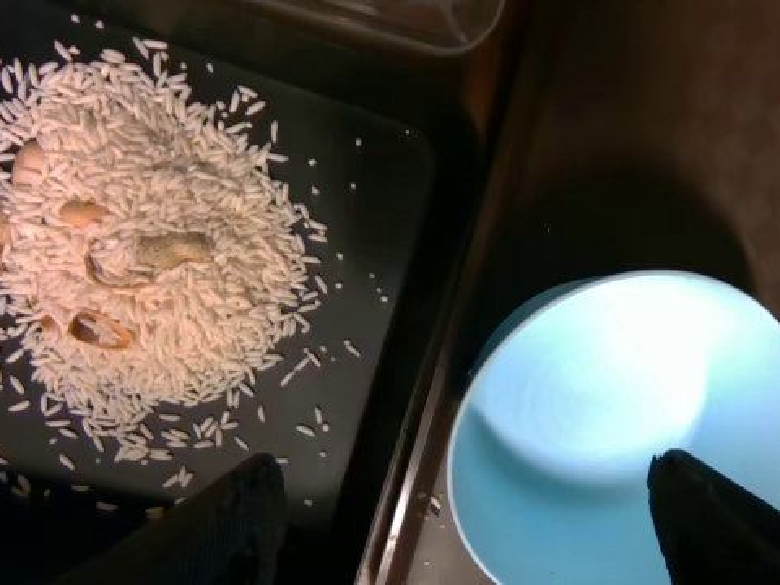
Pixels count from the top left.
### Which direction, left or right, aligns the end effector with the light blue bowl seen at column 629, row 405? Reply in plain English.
Right, judging by the image.

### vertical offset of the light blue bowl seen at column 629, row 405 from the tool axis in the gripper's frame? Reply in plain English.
The gripper should go 2.3 inches down.

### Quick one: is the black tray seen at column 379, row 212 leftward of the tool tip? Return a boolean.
true

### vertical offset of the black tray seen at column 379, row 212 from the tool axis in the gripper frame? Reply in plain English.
A correction of 0.7 inches up.

